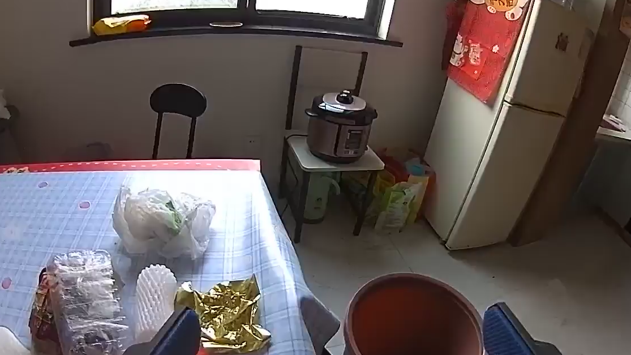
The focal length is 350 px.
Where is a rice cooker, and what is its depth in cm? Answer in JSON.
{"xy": [341, 117], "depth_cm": 137.3}
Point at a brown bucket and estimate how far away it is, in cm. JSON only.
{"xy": [413, 353], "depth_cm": 70.3}
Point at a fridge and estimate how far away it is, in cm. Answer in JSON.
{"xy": [489, 150], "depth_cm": 147.4}
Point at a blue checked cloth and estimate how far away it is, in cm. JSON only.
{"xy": [49, 222], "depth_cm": 53.9}
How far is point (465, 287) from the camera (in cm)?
163.2
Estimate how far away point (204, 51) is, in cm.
135.2
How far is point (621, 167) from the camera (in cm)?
229.7
